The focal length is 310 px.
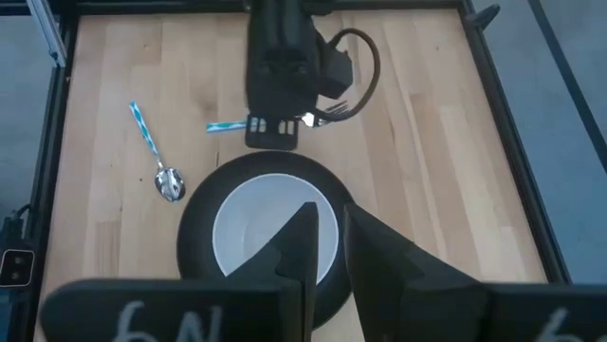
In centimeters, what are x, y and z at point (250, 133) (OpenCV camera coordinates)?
(-5.4, -3.8, 31.8)

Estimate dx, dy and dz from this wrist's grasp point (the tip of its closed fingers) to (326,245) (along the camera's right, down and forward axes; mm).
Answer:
(19, 74, 271)

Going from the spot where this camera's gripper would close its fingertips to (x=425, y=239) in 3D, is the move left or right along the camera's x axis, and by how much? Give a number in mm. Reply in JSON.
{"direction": "right", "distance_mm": 176}

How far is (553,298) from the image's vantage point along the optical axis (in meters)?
0.034

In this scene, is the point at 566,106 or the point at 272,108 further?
the point at 566,106

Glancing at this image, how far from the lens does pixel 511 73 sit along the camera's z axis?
5.306ft

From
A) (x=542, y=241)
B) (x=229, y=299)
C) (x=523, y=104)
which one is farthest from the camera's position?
(x=523, y=104)

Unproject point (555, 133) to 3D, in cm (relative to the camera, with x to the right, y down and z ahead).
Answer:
(125.2, -18.4, 151.1)

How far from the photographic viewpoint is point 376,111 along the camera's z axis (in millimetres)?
532

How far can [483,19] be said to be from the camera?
58.8 centimetres

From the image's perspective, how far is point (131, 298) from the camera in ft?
0.111

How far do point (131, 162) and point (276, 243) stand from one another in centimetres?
46.8

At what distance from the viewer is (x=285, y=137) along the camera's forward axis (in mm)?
326

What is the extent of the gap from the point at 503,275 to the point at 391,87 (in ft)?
1.148

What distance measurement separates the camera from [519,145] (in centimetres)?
52.5

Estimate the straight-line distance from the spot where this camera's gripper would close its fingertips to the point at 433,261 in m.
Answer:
0.047

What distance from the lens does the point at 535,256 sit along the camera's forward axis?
47.4 centimetres

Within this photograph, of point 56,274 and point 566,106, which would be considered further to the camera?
point 566,106

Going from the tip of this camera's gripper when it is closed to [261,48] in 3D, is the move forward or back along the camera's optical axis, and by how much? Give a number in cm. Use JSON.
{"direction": "forward", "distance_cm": 11.8}

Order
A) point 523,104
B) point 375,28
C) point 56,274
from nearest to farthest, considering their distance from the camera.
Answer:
1. point 56,274
2. point 375,28
3. point 523,104

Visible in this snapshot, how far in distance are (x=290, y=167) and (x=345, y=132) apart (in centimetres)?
13.6

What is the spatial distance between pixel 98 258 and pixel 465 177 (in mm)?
567

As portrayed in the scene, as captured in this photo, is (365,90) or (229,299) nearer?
(229,299)

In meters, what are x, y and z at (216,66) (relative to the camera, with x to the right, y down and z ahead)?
(-0.150, -0.181, 0.534)

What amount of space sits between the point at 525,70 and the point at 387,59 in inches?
59.62

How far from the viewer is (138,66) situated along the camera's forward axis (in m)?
0.521

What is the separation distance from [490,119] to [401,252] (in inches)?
22.99
